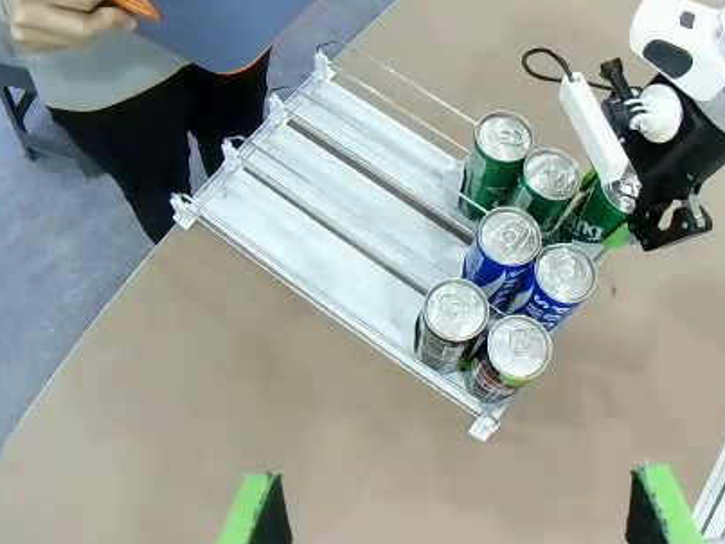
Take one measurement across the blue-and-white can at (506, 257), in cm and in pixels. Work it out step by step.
Actual size ≈ 4.7 cm
Opposite edges: (475, 240), (527, 269)
Size in the image = √((527 − 475)² + (269 − 240)²) = 60 px
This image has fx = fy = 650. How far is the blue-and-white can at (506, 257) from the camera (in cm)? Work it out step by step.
Depth = focal length × actual size ÷ size in the image = 650 × 4.7 ÷ 60 = 50.9 cm
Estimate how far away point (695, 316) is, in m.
0.67
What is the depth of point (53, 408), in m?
0.54
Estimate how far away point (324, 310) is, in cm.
61.2
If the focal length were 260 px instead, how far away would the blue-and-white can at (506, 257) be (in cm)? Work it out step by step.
Depth = focal length × actual size ÷ size in the image = 260 × 4.7 ÷ 60 = 20.4 cm
